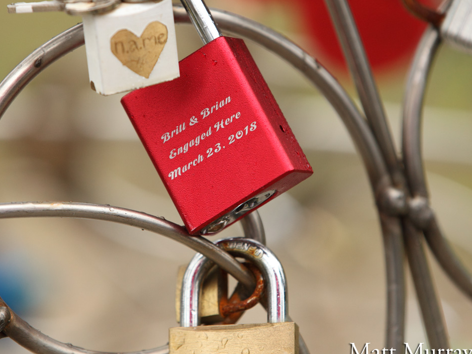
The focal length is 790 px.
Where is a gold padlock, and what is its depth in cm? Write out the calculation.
Pixel: (206, 295)
Edges: (185, 264), (217, 321)
Size in the image = sqrt((217 - 185)**2 + (321 - 264)**2) = 65 px
Actual size ~ 2.0 cm
Distance from the camera = focal length * actual size / size in the image = 790 * 2.0 / 65 = 24.3 cm
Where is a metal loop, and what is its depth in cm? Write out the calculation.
Pixel: (247, 253)
Edges: (182, 288), (283, 271)
Size in the image = sqrt((283 - 182)**2 + (288 - 271)**2) = 102 px
Actual size ~ 3.0 cm
Distance from the camera = focal length * actual size / size in the image = 790 * 3.0 / 102 = 23.2 cm
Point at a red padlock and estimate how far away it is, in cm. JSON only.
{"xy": [214, 126], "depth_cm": 22.0}
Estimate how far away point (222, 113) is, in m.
0.219
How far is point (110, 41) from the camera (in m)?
0.204
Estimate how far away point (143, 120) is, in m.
0.226
